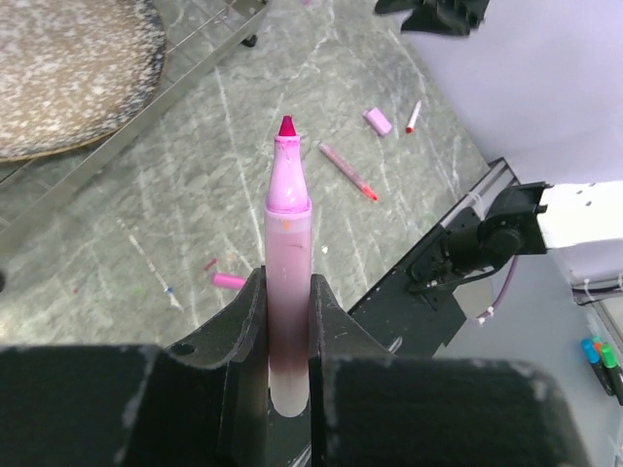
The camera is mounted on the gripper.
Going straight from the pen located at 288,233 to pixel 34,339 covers 0.275 meters.
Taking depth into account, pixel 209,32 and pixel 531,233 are 0.443 meters apart.
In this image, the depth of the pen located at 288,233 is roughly 0.110 meters.
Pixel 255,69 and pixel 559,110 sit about 0.512 meters from each other.
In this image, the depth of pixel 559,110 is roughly 0.633 meters.
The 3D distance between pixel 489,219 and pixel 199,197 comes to 0.337 meters.
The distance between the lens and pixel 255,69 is 0.473 meters.
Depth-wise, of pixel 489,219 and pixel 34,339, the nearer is pixel 34,339.
